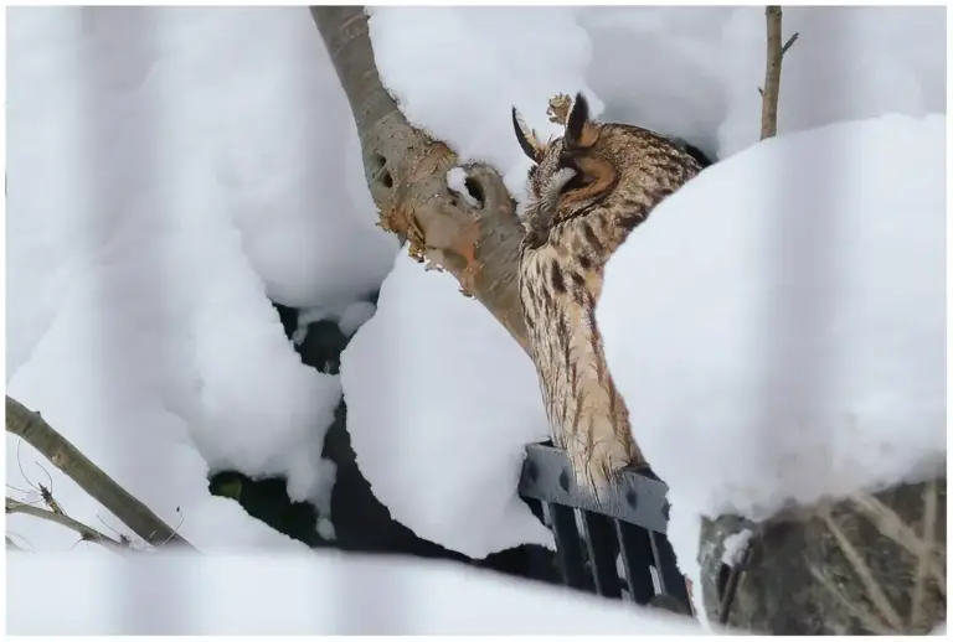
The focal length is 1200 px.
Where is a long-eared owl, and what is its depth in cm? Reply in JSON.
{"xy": [572, 272], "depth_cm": 96.7}
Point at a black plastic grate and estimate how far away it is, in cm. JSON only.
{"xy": [607, 531], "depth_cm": 97.4}
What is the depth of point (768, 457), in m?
0.931
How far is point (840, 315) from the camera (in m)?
0.941
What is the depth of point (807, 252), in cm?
94.8
